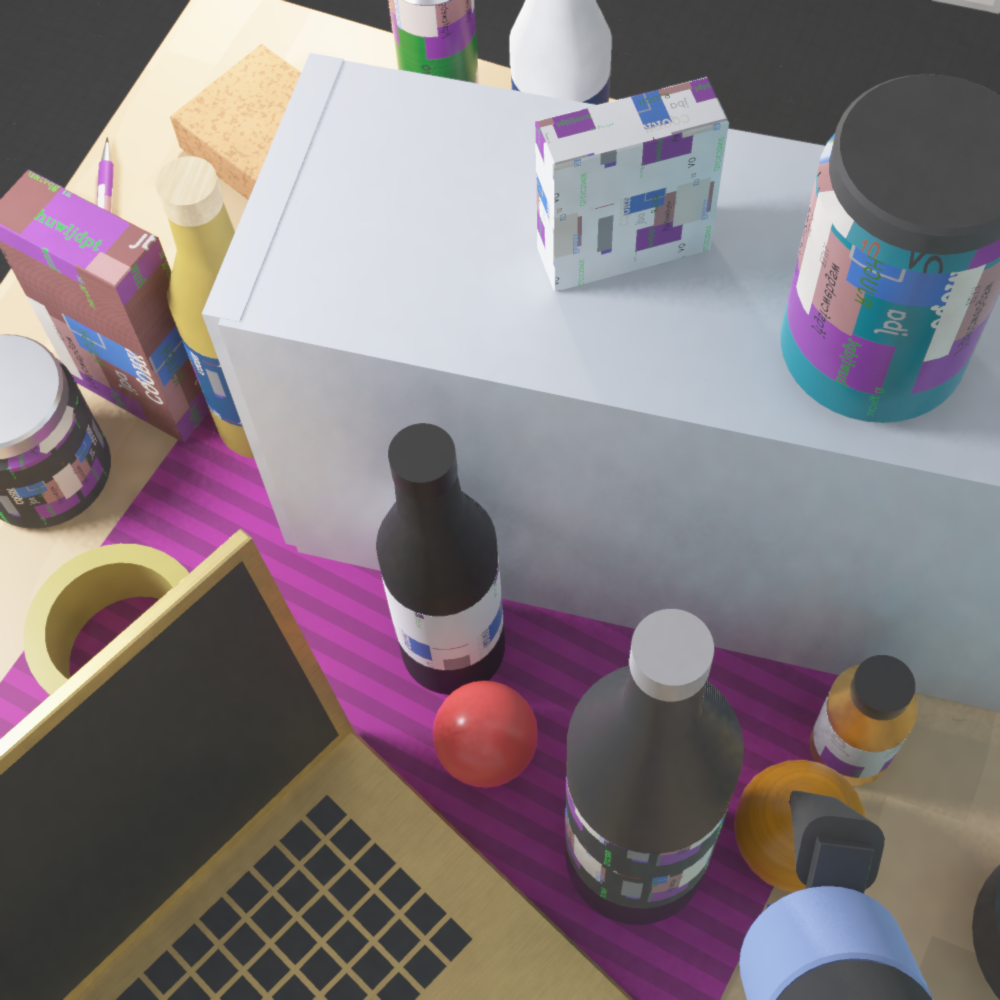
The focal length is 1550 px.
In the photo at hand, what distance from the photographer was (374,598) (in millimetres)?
907

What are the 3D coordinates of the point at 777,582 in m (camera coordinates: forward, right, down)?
(0.791, 0.141, 0.042)

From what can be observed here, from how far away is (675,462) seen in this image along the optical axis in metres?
0.708

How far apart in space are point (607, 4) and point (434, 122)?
1286 mm

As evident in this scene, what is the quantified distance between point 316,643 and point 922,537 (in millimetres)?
358

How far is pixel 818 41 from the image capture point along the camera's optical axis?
1.912 meters

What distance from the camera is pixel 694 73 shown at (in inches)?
74.62

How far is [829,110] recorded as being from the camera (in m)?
1.862

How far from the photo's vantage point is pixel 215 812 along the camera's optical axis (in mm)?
798

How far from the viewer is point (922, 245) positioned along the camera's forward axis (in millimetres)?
558

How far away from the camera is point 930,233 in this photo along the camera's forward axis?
0.551 meters

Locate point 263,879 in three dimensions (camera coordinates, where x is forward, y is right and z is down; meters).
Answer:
(0.822, -0.125, 0.201)

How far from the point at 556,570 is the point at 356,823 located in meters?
0.174

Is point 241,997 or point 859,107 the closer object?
point 859,107

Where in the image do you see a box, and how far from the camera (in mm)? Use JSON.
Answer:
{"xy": [102, 302], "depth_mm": 837}

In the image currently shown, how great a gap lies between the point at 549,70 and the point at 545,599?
306 mm

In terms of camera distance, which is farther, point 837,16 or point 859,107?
point 837,16

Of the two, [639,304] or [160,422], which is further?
[160,422]
